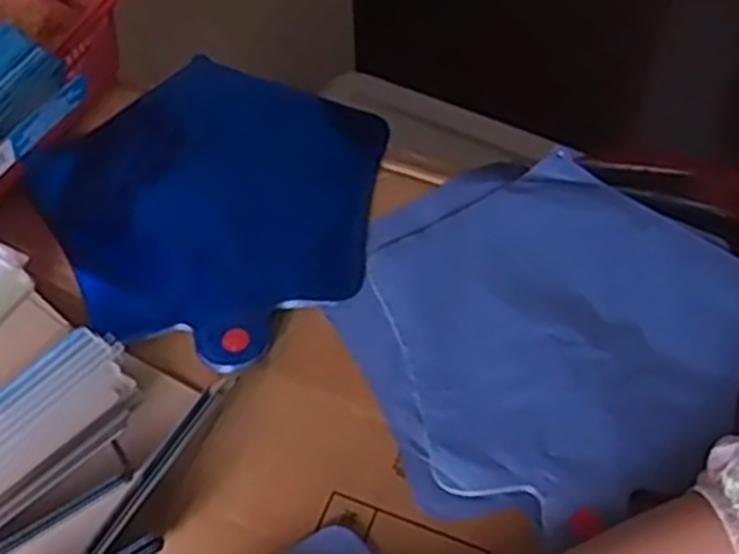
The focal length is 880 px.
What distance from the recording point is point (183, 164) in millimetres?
636

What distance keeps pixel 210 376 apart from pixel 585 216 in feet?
0.883

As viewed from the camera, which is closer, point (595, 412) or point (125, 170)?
point (595, 412)

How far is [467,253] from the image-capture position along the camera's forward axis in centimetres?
56.8

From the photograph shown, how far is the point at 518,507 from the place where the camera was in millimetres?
480

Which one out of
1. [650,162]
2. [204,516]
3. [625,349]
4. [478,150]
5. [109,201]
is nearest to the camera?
[204,516]

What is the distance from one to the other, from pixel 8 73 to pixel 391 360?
0.913 feet

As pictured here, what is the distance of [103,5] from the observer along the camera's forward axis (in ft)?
2.076

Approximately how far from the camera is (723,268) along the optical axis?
1.858 ft

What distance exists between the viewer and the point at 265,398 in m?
0.514

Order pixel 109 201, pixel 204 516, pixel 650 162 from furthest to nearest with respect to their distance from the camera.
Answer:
pixel 650 162
pixel 109 201
pixel 204 516

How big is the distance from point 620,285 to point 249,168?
0.268 m

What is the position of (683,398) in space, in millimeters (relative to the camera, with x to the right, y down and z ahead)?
(186, 72, 515)

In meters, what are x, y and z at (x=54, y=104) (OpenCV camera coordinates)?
(-0.187, -0.102, 0.531)

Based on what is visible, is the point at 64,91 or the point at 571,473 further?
the point at 64,91

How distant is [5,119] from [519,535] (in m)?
0.371

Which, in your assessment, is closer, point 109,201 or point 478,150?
point 109,201

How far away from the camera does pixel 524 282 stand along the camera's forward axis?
0.556m

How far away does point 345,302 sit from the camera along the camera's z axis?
549 millimetres

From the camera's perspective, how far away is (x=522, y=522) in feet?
1.560

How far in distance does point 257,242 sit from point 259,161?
0.079 meters

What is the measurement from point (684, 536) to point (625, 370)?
0.437ft

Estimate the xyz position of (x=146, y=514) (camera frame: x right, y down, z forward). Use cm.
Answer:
(-11.9, 12.7, 47.3)
